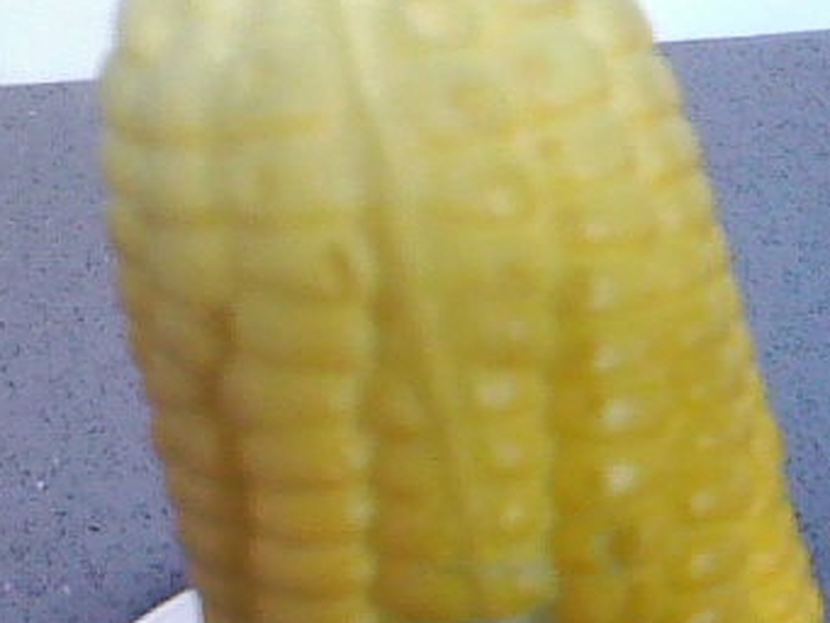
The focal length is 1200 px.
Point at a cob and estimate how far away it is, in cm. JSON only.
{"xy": [470, 444], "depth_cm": 8.0}
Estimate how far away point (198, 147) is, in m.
0.076
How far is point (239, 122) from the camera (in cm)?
7.6
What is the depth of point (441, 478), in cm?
8.0
